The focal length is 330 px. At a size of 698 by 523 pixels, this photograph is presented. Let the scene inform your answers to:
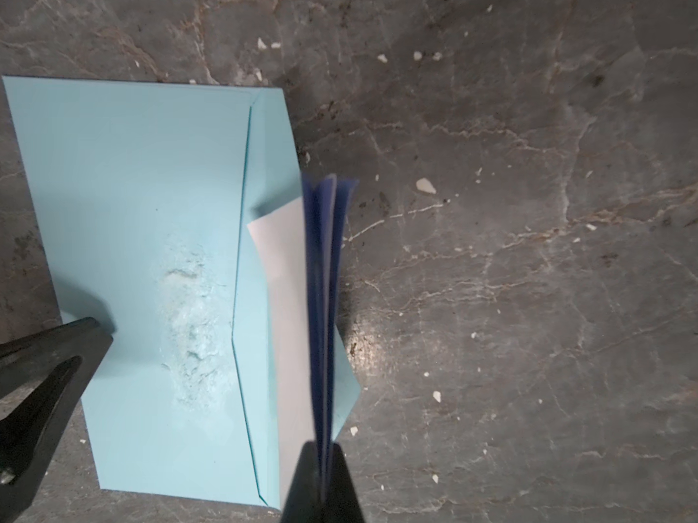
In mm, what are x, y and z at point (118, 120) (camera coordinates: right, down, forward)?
(-99, -56, 134)

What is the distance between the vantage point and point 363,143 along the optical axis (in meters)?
0.140

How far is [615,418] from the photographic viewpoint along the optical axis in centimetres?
18.6

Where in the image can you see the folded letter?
(284,291)

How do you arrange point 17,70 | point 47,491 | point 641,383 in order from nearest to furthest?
point 17,70
point 641,383
point 47,491

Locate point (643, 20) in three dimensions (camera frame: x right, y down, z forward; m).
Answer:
(0.106, -0.082, 0.131)

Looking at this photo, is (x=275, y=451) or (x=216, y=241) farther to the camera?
(x=275, y=451)

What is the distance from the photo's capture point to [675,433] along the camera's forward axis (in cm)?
18.9

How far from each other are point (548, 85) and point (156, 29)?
15.5 cm

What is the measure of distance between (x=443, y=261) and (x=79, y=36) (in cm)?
17.6

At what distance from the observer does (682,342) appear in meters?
0.172

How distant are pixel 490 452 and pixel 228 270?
17.5 centimetres

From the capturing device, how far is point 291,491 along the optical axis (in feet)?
0.235

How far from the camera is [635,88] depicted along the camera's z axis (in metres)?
0.138

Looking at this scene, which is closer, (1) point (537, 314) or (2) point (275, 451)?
(1) point (537, 314)

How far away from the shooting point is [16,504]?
5.07 inches

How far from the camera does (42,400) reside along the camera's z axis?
0.478 ft

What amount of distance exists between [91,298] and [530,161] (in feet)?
0.707
